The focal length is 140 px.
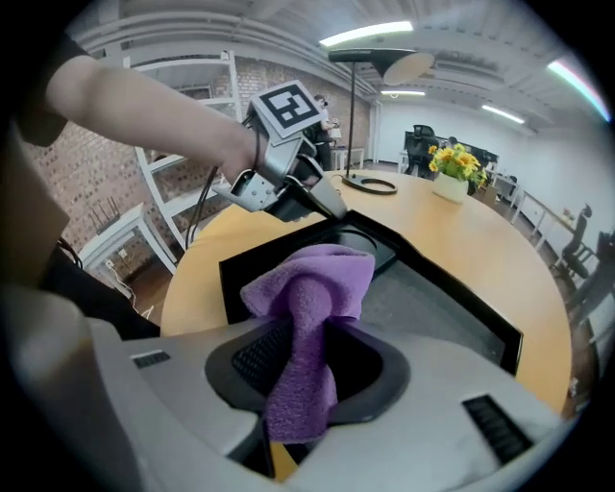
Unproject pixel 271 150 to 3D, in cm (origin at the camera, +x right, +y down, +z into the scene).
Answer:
(-3.9, -9.7, 13.5)

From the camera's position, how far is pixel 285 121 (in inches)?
5.04

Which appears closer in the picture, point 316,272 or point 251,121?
point 316,272

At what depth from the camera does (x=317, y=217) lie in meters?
0.300

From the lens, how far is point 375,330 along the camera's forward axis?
0.234 ft

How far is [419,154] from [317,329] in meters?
2.234

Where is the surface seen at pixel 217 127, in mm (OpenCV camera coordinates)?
(-104, -132, 123)

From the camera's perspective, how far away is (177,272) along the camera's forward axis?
213 mm

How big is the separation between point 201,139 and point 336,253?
193 millimetres

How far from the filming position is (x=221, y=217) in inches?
14.57

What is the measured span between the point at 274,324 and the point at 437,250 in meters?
0.278

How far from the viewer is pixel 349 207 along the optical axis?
0.348 m

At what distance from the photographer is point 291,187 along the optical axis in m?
0.206

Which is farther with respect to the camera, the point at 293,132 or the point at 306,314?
the point at 293,132

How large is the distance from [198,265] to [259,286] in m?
0.197

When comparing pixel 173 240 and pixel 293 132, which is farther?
pixel 173 240

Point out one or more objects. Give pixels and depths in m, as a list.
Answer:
- tray floor (432, 307): 0.126 m
- cloth (311, 289): 0.100 m

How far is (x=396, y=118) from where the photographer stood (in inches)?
132.74
